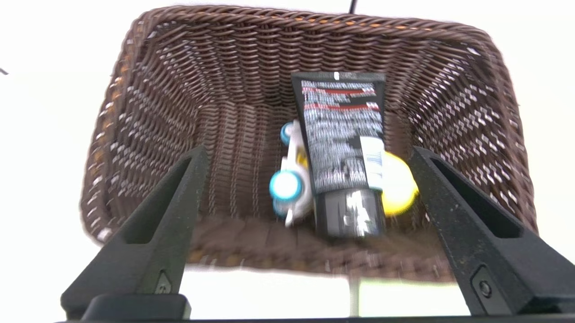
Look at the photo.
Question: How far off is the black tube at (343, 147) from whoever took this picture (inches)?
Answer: 8.1 inches

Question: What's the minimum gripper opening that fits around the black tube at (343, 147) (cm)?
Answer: 5.5 centimetres

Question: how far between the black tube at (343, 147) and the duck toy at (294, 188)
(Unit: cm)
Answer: 4.8 centimetres

